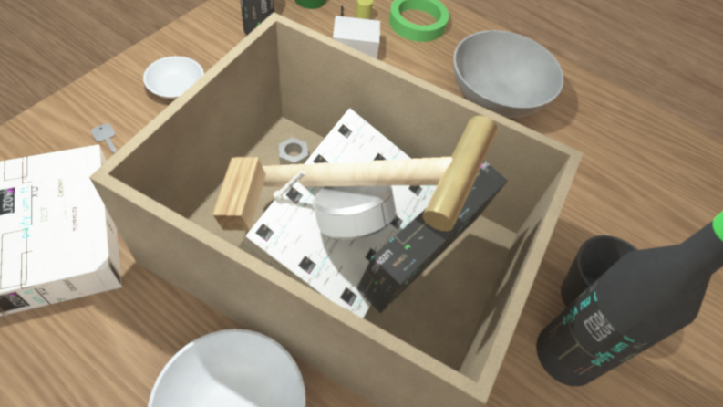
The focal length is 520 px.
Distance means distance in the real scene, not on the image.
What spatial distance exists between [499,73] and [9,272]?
2.410 feet

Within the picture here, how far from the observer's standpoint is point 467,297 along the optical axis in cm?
63.8

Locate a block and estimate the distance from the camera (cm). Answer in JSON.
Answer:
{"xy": [240, 194], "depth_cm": 53.7}

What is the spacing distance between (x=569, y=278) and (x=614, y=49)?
5.773 feet

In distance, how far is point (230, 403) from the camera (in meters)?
0.54

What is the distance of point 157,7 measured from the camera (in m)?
1.91

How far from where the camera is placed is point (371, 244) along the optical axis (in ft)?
1.94

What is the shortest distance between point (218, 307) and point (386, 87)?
12.60 inches

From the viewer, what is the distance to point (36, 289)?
1.814 feet

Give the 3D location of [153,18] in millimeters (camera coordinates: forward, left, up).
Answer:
(1877, 746, 663)

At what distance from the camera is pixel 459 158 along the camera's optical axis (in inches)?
17.35

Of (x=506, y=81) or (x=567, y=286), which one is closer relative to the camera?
(x=567, y=286)

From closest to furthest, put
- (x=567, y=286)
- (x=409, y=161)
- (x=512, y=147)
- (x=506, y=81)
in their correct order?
(x=409, y=161) < (x=512, y=147) < (x=567, y=286) < (x=506, y=81)

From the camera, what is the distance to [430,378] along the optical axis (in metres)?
0.42

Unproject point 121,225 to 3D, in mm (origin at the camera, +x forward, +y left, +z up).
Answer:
(544, 249, -23)

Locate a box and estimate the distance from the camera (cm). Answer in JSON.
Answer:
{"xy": [423, 244], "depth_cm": 49.8}

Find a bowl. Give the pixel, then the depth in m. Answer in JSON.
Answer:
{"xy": [171, 76], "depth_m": 0.792}

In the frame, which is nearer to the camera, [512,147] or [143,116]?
[512,147]

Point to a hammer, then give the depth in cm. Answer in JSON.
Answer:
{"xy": [407, 172], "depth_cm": 47.3}

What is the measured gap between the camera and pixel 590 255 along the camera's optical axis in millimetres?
642

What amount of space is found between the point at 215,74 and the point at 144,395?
0.35m
